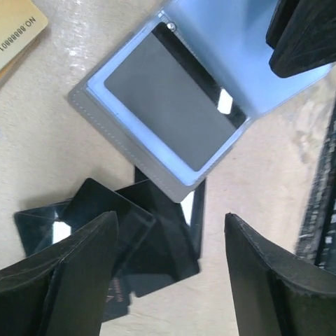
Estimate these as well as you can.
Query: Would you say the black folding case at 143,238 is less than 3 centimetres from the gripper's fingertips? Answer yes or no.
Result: No
